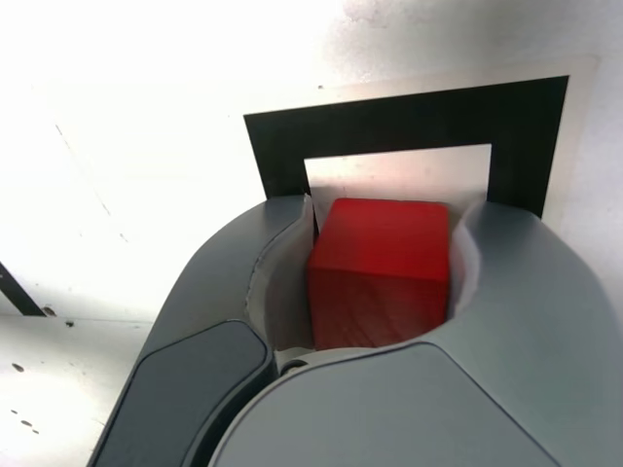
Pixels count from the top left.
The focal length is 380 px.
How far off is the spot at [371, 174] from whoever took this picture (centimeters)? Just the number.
13.2

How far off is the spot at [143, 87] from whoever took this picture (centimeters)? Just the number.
13.1

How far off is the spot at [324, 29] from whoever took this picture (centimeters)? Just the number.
10.8

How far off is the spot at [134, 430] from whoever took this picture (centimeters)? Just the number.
6.0

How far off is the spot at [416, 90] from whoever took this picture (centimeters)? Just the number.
11.3

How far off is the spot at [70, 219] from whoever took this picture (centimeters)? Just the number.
17.9

